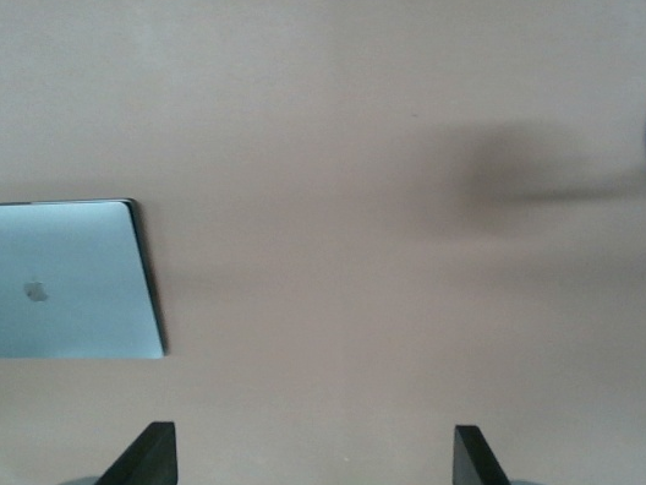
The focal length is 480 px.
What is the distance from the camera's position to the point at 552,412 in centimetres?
58.3

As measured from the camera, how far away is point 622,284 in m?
0.522

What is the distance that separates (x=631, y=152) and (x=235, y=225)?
44.2cm

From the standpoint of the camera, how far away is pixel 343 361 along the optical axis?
60.2 centimetres

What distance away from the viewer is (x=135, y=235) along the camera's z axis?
0.576m

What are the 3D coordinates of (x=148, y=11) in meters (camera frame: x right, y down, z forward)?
(-0.179, -0.238, 0.507)

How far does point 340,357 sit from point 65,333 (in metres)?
0.364

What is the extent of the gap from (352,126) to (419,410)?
371 mm

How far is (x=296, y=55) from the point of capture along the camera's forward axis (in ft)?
1.638

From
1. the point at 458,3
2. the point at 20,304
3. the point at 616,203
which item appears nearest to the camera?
the point at 458,3

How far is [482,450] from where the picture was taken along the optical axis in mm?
125

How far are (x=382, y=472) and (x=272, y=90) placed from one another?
1.710 ft

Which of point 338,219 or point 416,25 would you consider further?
point 338,219

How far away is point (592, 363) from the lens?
55.6 cm

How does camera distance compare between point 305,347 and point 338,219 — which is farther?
point 305,347

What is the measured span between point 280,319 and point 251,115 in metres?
0.245

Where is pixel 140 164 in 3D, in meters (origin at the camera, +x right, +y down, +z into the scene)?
(-0.209, -0.089, 0.559)

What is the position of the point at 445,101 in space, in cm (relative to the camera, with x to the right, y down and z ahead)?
(12.8, -14.7, 49.1)

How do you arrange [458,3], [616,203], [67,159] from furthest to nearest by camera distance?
[67,159]
[616,203]
[458,3]

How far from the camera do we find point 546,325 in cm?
54.9

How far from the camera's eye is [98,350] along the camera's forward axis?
2.088ft

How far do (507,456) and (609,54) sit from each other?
501 millimetres

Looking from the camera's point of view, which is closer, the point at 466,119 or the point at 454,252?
the point at 466,119
